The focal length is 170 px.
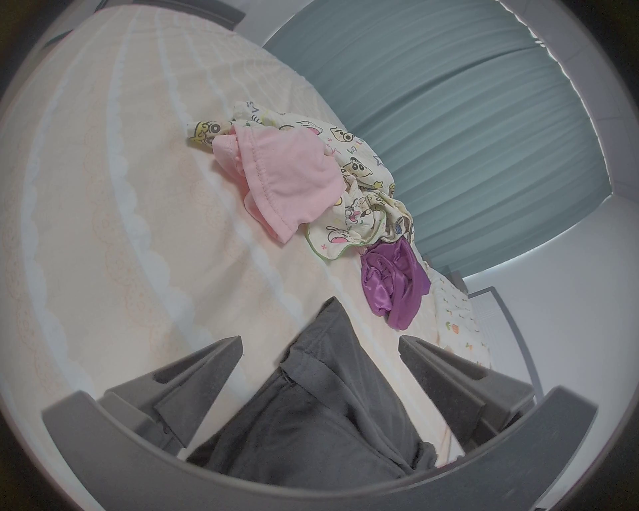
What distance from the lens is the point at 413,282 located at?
10.42 inches

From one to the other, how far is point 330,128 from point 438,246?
1.525 m

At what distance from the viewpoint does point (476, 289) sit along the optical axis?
3.577 feet

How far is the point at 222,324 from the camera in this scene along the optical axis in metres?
0.106

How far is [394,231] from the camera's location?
274 millimetres

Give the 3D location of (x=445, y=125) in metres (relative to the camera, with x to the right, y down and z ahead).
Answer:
(0.975, -1.003, 0.948)

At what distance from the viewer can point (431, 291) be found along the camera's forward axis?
2.794 feet

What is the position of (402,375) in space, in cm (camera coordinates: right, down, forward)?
(15.9, 23.1, 27.2)

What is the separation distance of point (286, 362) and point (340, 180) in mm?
199

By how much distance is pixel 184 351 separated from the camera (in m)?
0.080

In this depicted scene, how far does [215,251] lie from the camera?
119 mm

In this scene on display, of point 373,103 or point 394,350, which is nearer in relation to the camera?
point 394,350

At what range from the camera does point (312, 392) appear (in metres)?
0.110

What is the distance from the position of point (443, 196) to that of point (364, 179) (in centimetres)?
134.7

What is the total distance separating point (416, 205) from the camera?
1295mm

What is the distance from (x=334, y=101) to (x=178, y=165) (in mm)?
1628

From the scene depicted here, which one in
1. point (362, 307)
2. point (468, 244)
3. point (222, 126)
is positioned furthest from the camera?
point (468, 244)

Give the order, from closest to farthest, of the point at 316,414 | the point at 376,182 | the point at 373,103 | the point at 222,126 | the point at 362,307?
the point at 316,414
the point at 222,126
the point at 362,307
the point at 376,182
the point at 373,103

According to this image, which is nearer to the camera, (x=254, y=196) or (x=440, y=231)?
(x=254, y=196)

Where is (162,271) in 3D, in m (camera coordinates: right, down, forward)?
(-0.099, 0.010, 0.086)

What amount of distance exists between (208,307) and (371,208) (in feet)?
0.842

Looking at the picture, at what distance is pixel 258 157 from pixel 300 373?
0.587ft
